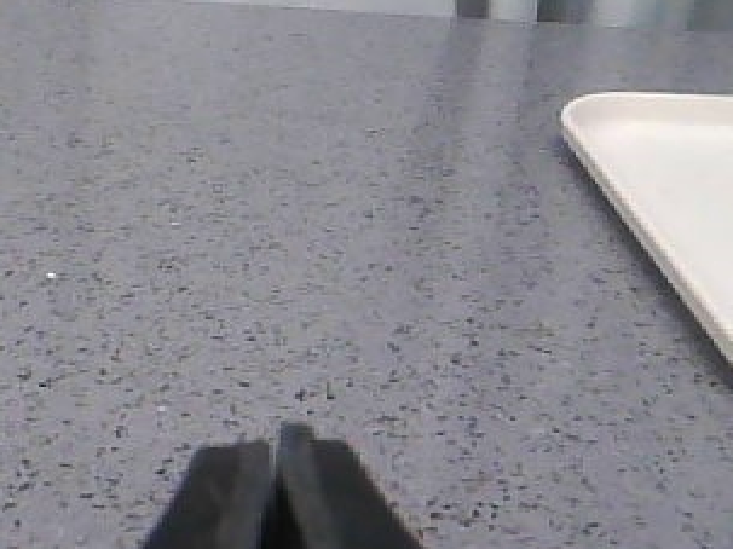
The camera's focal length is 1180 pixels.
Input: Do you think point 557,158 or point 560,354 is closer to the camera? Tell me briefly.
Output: Should be point 560,354.
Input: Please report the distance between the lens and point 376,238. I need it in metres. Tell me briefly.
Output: Close to 0.354 metres.
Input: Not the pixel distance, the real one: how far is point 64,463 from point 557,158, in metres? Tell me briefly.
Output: Just about 0.241 metres.
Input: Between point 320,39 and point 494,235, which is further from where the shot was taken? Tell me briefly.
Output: Point 320,39, I'd say.
